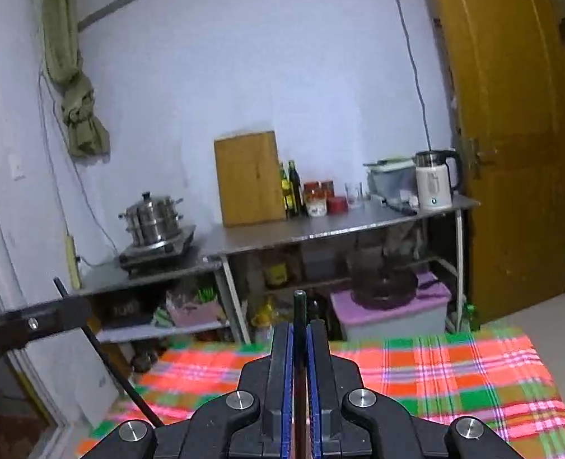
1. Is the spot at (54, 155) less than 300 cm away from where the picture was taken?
Yes
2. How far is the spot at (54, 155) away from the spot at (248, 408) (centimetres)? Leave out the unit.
171.7
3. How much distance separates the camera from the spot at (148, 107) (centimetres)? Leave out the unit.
163.9
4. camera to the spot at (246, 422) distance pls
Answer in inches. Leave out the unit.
2.8
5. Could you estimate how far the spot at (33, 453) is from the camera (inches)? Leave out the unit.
39.1
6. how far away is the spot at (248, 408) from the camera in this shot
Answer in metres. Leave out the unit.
0.074
